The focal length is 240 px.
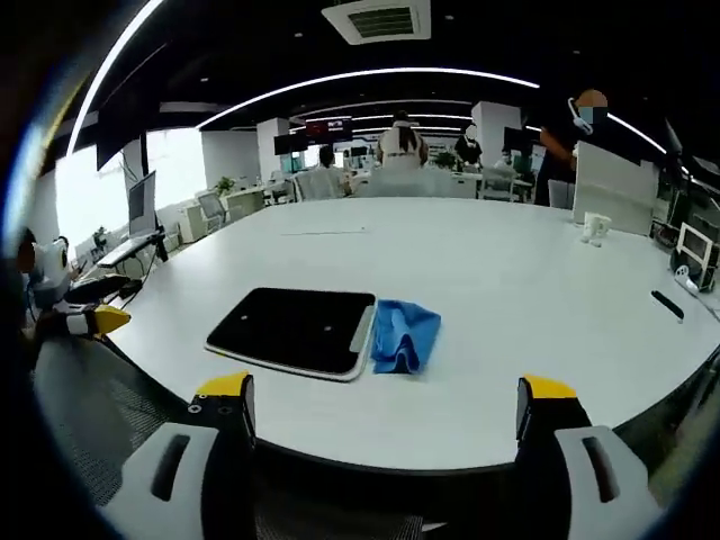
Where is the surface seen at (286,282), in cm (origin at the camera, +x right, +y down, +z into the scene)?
(-16.1, 2.3, 41.6)

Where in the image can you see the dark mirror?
(295, 330)

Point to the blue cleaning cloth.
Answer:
(403, 334)

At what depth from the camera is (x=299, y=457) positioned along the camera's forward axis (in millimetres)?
141

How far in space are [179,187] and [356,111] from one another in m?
4.914

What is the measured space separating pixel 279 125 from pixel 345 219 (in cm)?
671.8

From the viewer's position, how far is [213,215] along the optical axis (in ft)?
8.965

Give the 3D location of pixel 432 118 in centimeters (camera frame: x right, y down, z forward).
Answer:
(159.2, -408.4, 524.5)

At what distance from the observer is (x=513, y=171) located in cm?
282.5

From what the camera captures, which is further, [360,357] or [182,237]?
[182,237]

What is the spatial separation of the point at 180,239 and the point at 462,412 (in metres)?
5.465

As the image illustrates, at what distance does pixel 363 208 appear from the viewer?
97.6 cm

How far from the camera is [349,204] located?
1.101 metres

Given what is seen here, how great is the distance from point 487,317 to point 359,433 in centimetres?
22.1

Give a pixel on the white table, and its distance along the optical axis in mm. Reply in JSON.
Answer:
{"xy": [506, 293], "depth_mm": 337}

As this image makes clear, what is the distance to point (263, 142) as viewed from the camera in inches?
223.79

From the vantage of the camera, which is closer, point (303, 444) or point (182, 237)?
point (303, 444)

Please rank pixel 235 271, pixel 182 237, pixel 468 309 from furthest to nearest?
pixel 182 237, pixel 235 271, pixel 468 309

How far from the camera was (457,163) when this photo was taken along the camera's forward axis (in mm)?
3170

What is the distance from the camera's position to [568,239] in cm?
55.6
